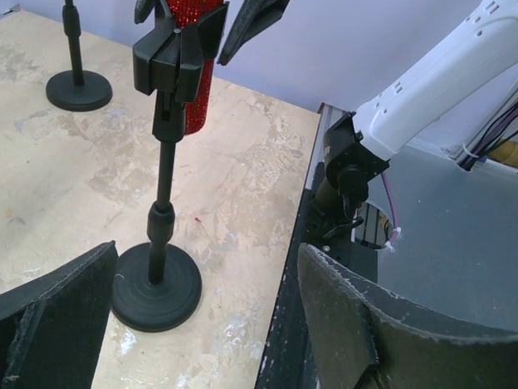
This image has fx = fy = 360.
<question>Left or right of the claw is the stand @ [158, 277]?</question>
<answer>left</answer>
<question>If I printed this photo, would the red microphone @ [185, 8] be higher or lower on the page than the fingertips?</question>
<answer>Higher</answer>
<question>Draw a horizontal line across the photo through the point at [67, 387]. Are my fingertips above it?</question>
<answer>Yes</answer>
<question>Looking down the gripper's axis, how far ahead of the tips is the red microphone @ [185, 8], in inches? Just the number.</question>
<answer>5.1</answer>
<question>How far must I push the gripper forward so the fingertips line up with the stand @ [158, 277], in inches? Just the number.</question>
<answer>4.5</answer>
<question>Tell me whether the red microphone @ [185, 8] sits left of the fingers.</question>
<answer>Yes</answer>
